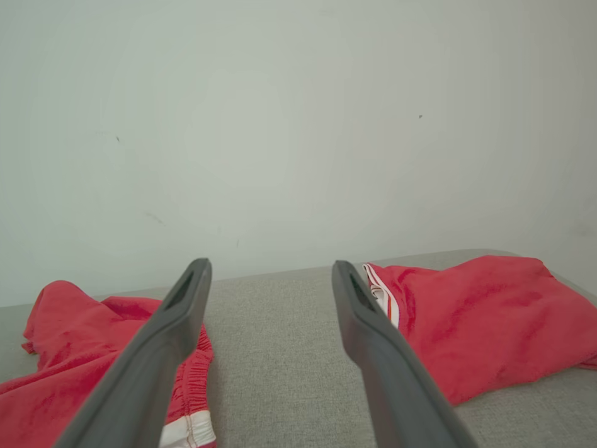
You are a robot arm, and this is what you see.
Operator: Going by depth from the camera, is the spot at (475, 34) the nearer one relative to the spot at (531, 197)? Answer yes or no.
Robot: Yes
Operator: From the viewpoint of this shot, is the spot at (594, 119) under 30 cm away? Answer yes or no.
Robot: No
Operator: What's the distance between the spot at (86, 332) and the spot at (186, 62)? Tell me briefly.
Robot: Around 44.5 cm.
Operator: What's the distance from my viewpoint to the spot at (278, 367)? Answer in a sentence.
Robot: It's 27.9 cm away.
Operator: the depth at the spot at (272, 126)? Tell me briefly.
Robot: Roughly 55.2 cm.
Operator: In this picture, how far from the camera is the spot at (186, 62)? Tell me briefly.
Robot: Looks like 51.5 cm.
